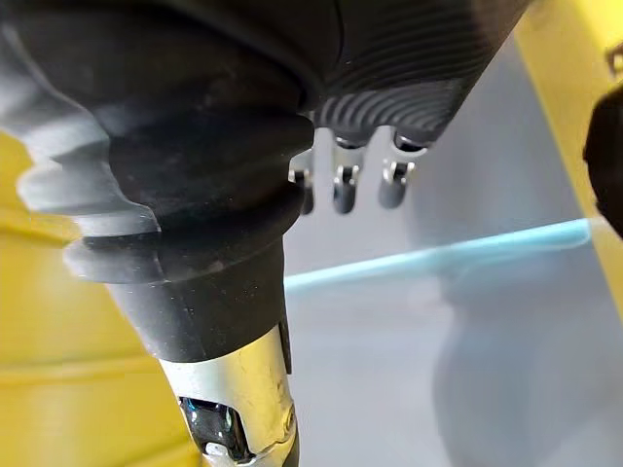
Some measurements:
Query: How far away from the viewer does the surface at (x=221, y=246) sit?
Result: Roughly 66mm
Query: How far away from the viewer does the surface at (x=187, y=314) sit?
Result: Roughly 76mm
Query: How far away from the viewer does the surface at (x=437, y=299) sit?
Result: Roughly 516mm
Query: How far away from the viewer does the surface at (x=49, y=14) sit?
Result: Roughly 37mm
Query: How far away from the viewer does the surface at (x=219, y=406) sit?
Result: Roughly 91mm
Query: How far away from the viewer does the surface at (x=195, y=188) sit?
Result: Roughly 58mm
